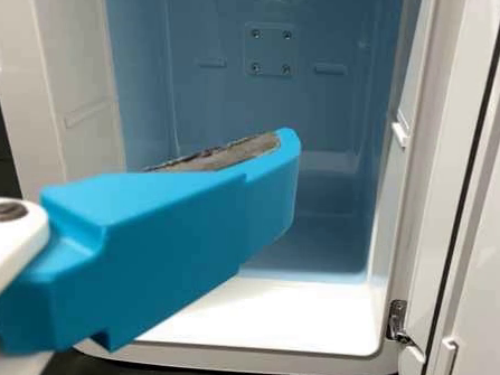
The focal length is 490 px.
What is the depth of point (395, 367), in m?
0.357
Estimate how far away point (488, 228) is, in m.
0.248
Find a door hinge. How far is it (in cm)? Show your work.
Pixel: (396, 333)
Edge pixels: (399, 300), (399, 341)
Size in the image = 341 - 300 = 41 px
Real size: about 2.7 cm
Depth = focal length * real size / size in the image = 490 * 2.7 / 41 = 32.3 cm
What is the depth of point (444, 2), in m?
0.248
